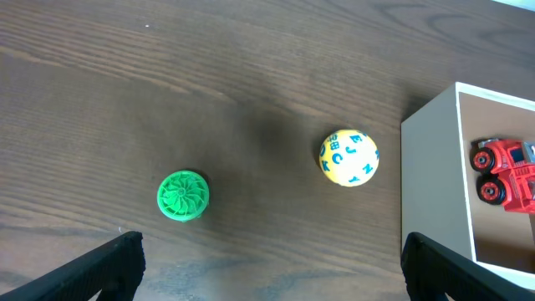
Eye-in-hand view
**Question:** Ignoring left-right and up-down, how far ahead of the fingers along the gripper's pointing direction is the yellow ball (centimeters)?
**Answer:** ~18.4 centimetres

**Question:** Estimate how much forward motion is left before the fingertips draw even with the green round toy. Answer in centimeters.
**Answer:** ~15.6 centimetres

**Question:** Which way is the green round toy from the fingertips, left or right, and how far (centimeters)?
**Answer:** Left: 8.8 centimetres

**Question:** State the lateral offset of the yellow ball with respect to the gripper tips. Answer in centimeters.
**Answer:** Right: 8.2 centimetres

